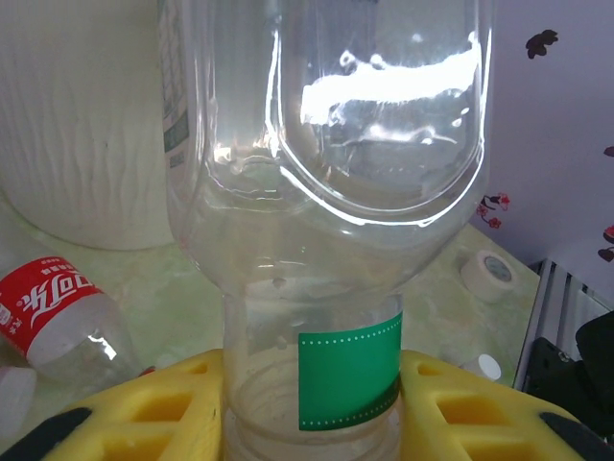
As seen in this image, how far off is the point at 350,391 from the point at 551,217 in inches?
27.41

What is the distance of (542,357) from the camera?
0.465m

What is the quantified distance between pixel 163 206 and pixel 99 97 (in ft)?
0.384

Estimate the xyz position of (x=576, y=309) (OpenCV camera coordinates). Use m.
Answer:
(0.419, 0.124, 0.581)

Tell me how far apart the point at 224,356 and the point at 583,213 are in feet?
2.299

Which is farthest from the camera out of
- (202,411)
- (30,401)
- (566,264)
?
(566,264)

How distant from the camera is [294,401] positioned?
0.066 metres

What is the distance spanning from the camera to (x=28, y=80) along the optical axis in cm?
21.7

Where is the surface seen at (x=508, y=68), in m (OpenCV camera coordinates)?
(0.316, -0.252, 0.584)

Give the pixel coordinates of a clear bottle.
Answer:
(336,191)

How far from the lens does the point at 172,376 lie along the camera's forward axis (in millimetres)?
76

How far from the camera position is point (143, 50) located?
212 mm

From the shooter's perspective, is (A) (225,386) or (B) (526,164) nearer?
(A) (225,386)

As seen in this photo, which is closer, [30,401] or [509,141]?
[30,401]

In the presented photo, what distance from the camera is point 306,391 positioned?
0.218ft

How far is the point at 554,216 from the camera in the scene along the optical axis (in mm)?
627

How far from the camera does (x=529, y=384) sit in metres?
0.430

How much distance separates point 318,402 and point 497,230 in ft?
2.348
